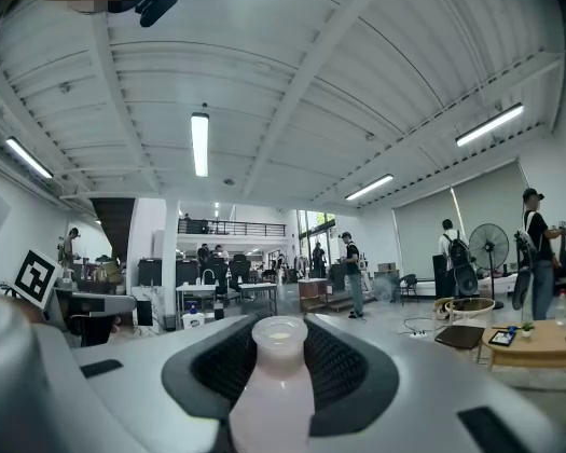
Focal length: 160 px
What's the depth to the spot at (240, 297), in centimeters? 376.4cm.
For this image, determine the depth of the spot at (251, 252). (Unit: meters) 6.787m.
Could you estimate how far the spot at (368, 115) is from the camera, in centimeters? 210.3cm.
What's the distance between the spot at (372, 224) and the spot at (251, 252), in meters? 4.951m.
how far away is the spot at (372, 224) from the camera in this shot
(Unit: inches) 223.7in.
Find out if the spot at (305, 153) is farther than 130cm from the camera Yes.
